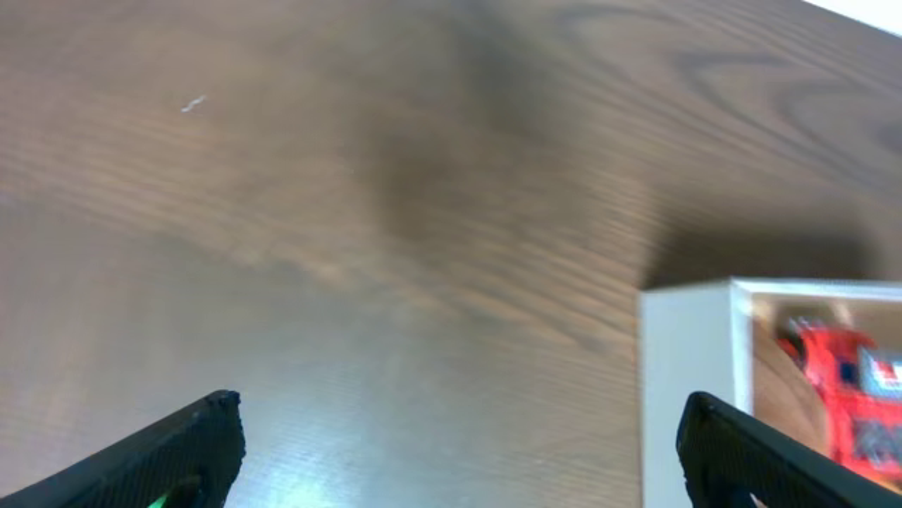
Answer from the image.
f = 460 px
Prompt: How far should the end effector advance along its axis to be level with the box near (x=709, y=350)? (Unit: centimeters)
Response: 14.0 cm

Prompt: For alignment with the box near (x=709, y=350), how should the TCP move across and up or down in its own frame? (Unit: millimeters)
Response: Right 146 mm, down 92 mm

